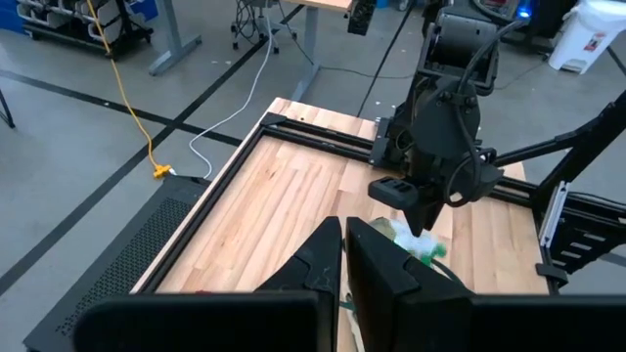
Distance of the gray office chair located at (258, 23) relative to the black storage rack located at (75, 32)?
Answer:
about 1.572 m
